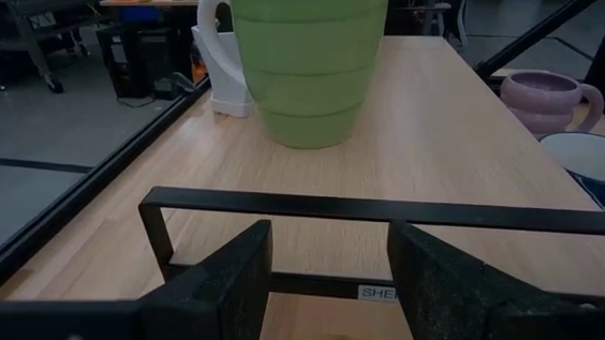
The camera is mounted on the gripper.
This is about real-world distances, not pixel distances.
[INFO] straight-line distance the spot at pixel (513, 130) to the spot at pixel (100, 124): 279.2 cm
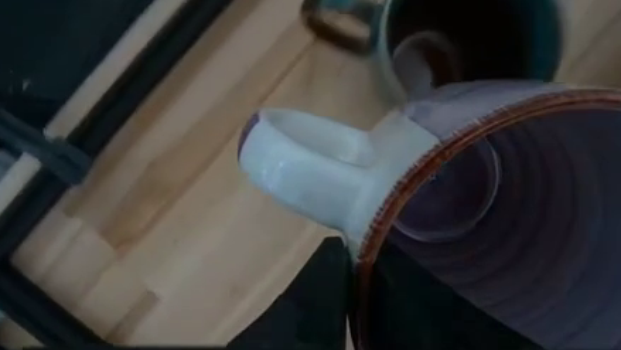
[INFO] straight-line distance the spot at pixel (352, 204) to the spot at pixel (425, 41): 26.0 cm
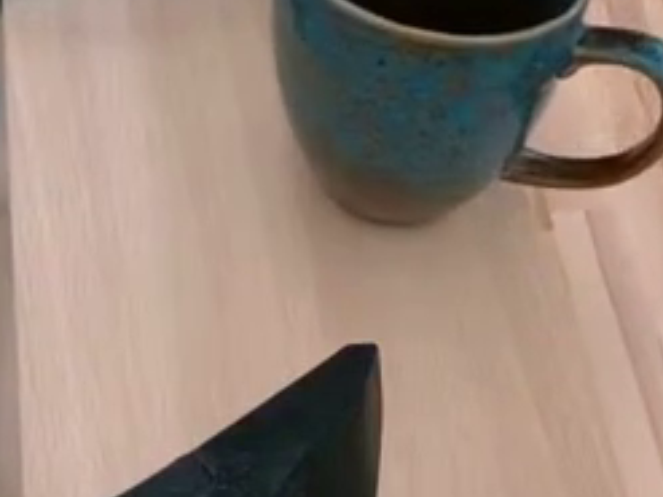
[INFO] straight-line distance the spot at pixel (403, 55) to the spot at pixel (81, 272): 15.3 cm
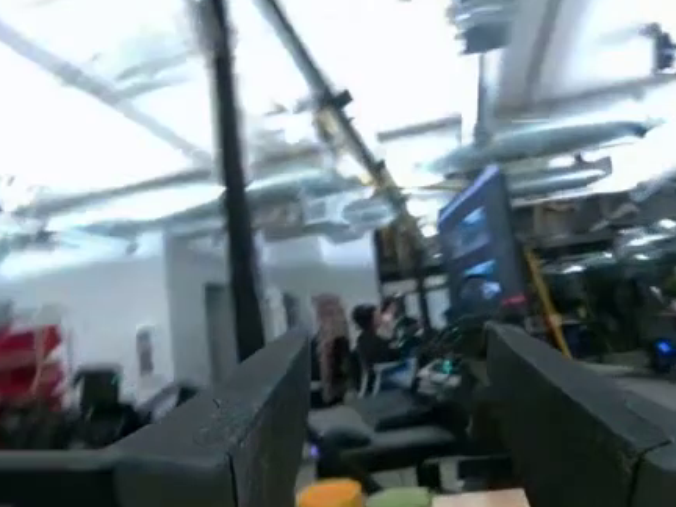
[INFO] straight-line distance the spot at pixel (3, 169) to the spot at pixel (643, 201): 591.7 cm
